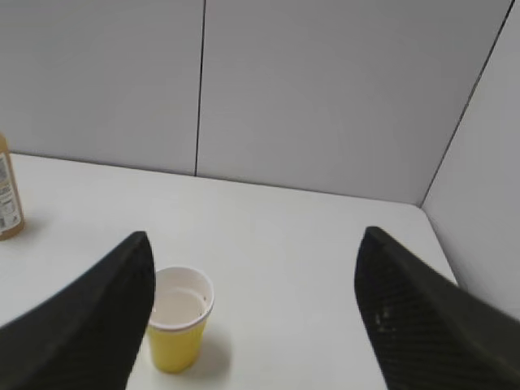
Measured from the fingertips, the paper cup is 29.3 cm away.
